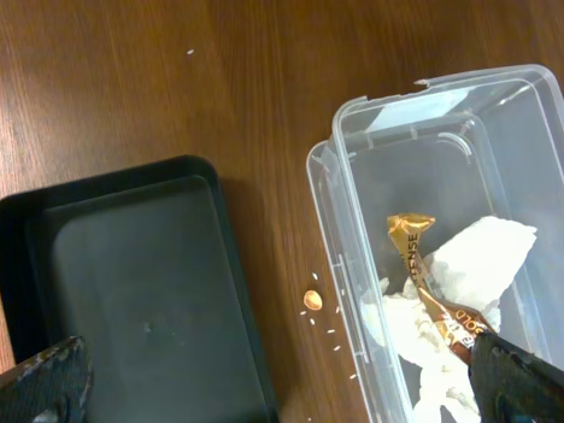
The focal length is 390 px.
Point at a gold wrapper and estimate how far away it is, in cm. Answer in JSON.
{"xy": [458, 319], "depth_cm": 33.6}
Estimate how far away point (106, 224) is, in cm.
35.3
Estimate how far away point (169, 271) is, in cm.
35.6
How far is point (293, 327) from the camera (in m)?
0.368
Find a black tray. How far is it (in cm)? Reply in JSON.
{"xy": [112, 245], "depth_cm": 35.3}
